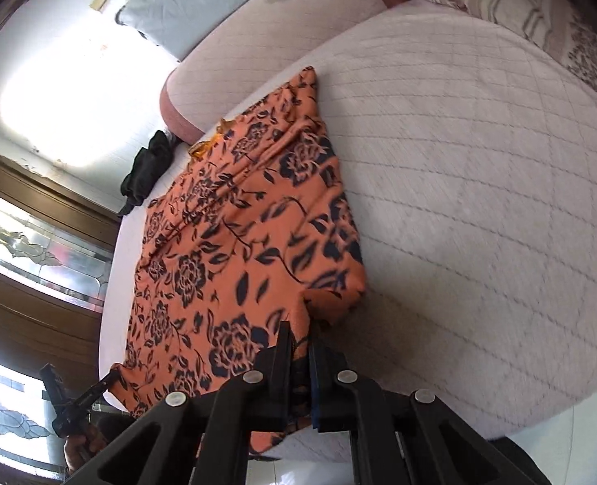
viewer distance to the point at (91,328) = 85.7 centimetres
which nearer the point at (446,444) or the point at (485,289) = the point at (446,444)
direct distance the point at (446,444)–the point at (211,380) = 22.3 centimetres
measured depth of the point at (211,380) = 20.9 centimetres
